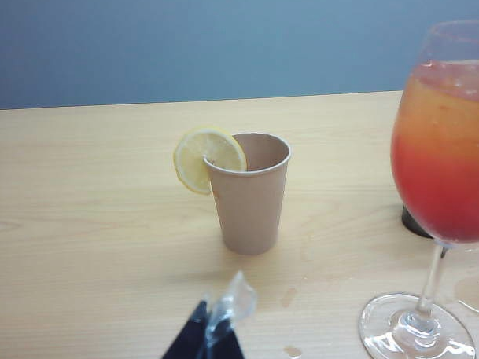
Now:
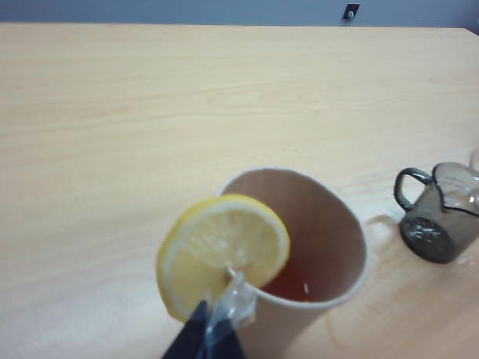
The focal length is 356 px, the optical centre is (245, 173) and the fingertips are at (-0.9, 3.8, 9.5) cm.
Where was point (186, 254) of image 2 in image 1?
[187, 150]
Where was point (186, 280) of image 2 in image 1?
[186, 162]
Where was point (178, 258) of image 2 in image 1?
[183, 151]
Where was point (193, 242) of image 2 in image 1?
[190, 144]
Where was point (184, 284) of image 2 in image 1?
[187, 165]
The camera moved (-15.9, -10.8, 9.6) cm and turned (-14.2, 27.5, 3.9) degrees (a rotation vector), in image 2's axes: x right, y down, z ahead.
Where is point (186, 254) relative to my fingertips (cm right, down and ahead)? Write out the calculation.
In image 1: (187, 150)
Lens distortion: small
With the camera's turn undone = (187, 150) rotated by (14.2, -27.5, -3.9) degrees = (-37, 51)
Shift in x = -37 − 186 = -223 px
Pixels from centre = -37 − 245 = -282 px
Depth = (focal length × move right − pixels from centre × move ahead) ÷ shift = (356 × (-15.9) − (-282) × 9.6) ÷ (-223) = (-5660.4 − (-2707.2)) ÷ (-223) = -2953.2 ÷ (-223) = 13.2 cm
Right of the camera = (x − centre x) × depth ÷ focal length = (186 − 245) × 13.2 ÷ 356 = -2.2 cm
Down from the camera = (y − centre y) × depth ÷ focal length = (254 − 173) × 13.2 ÷ 356 = 3.0 cm
Offset = (right, down, depth) − fingertips = (-2.2, 3.0, 13.2) − (-0.9, 3.8, 9.5) = (-1.3, -0.8, 3.7) cm
Between the fingers? no
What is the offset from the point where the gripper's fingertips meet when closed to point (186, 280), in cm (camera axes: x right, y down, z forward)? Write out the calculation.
In image 1: (186, 162)
Lens distortion: small
With the camera's turn undone = (186, 162) rotated by (14.2, -27.5, -3.9) degrees = (-36, 68)
Shift in x = -36 − 186 = -222 px
Pixels from centre = -36 − 245 = -281 px
Depth = (focal length × move right − pixels from centre × move ahead) ÷ shift = (356 × (-15.9) − (-281) × 9.6) ÷ (-222) = (-5660.4 − (-2697.6)) ÷ (-222) = -2962.8 ÷ (-222) = 13.3 cm
Right of the camera = (x − centre x) × depth ÷ focal length = (186 − 245) × 13.3 ÷ 356 = -2.2 cm
Down from the camera = (y − centre y) × depth ÷ focal length = (280 − 173) × 13.3 ÷ 356 = 4.0 cm
Offset = (right, down, depth) − fingertips = (-2.2, 4.0, 13.3) − (-0.9, 3.8, 9.5) = (-1.3, 0.2, 3.8) cm
Between the fingers? no
